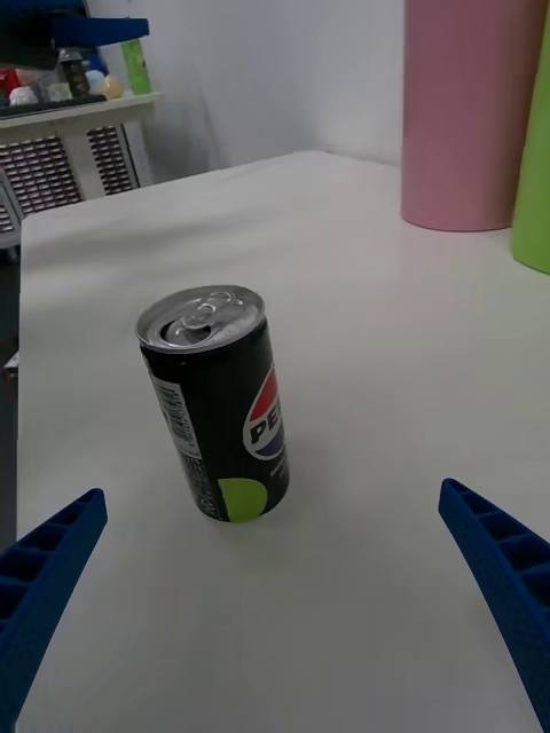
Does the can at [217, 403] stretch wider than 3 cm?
Yes.
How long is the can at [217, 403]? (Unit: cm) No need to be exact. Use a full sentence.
Measured end to end, the can at [217, 403] is approximately 11 cm.
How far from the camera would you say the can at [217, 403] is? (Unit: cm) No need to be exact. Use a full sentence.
Seen from the camera, the can at [217, 403] lies at a depth of 17 cm.
